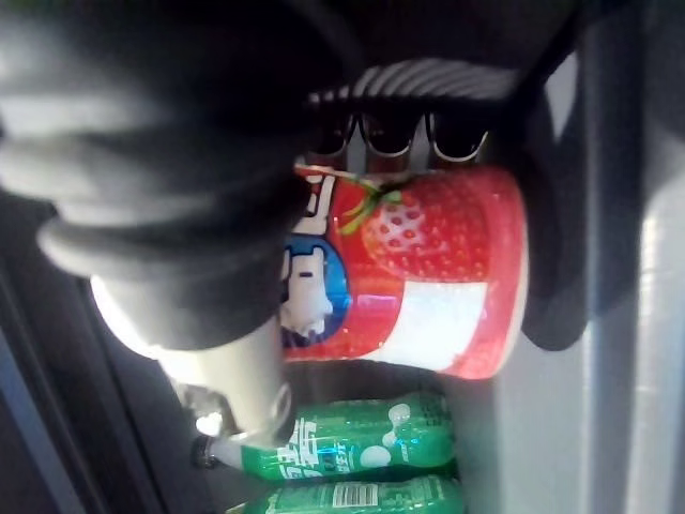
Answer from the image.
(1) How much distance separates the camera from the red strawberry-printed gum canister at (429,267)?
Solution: 8.6 centimetres
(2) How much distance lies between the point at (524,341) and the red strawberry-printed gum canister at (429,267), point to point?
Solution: 7.7 centimetres
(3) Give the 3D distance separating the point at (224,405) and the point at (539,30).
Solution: 11.0 centimetres
